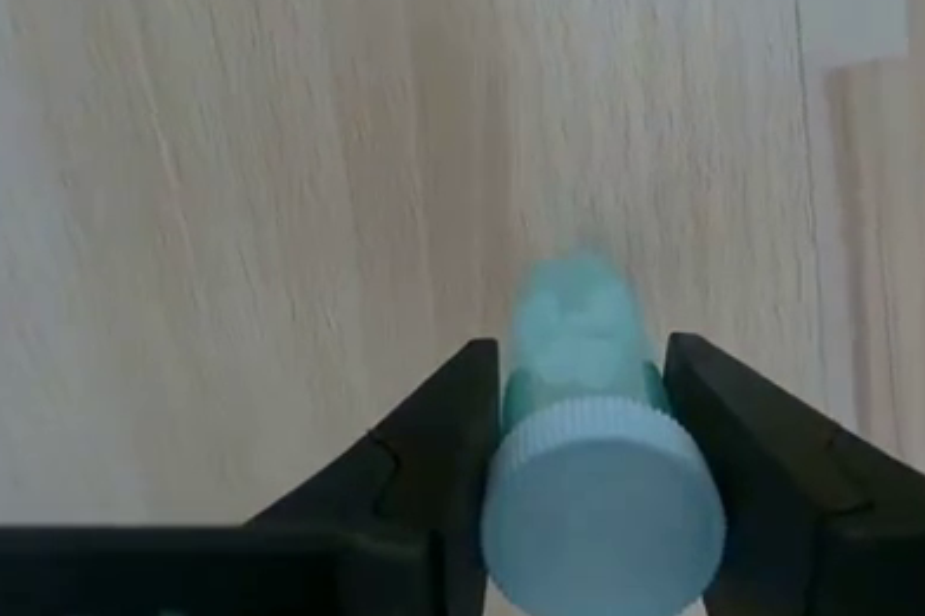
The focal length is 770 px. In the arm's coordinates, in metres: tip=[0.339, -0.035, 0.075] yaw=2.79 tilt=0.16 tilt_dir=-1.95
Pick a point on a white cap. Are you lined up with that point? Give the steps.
White cap: at (600, 518)
Where the gripper would land: (579, 370)
Gap right in the image: about -0.001 m
Gap up in the image: about -0.006 m
Image right, in the arm's axes = (cos(yaw), sin(yaw)) = (cos(2.79), sin(2.79)) = (-0.939, 0.344)
Image up, in the arm's axes = (-sin(yaw), cos(yaw)) = (-0.344, -0.939)
Move = gap right * image right + gap up * image up = -0.001 * (-0.939, 0.344) + (-0.006) * (-0.344, -0.939) = (0.003, 0.005) m
Target = tip + move = (0.339, -0.035) + (0.003, 0.005) = (0.342, -0.030) m
Length of the move = sqrt(0.003^2 + 0.005^2) = 0.006 m
Lined up (within 0.02 m)? 0.006 < 0.02, so yes
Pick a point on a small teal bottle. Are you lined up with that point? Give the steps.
Small teal bottle: at (579, 355)
Where the gripper would land: (579, 370)
Gap right in the image: about -0.001 m
Gap up in the image: about 0.004 m
Image right, in the arm's axes = (cos(yaw), sin(yaw)) = (cos(2.79), sin(2.79)) = (-0.939, 0.344)
Image up, in the arm's axes = (-sin(yaw), cos(yaw)) = (-0.344, -0.939)
Move = gap right * image right + gap up * image up = -0.001 * (-0.939, 0.344) + 0.004 * (-0.344, -0.939) = (0.000, -0.004) m
Target = tip + move = (0.339, -0.035) + (0.000, -0.004) = (0.339, -0.039) m
Length of the move = sqrt(0.000^2 + (-0.004)^2) = 0.004 m
Lined up (within 0.02 m)? 0.004 < 0.02, so yes
